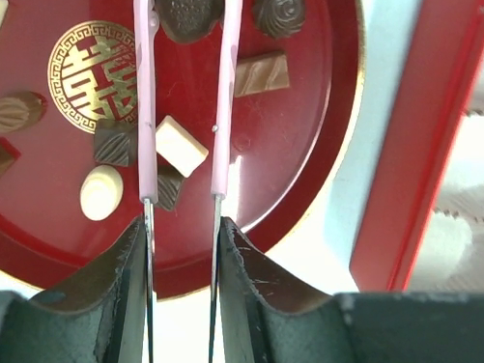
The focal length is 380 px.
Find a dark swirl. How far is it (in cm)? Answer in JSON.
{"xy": [278, 10], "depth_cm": 20.2}
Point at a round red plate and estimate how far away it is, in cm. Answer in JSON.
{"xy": [25, 225], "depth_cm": 28.0}
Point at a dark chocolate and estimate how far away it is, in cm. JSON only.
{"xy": [188, 0], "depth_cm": 15.7}
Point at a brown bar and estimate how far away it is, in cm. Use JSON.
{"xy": [259, 73], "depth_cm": 21.3}
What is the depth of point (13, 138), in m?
0.258
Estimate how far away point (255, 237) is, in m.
0.253
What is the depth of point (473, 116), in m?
0.200
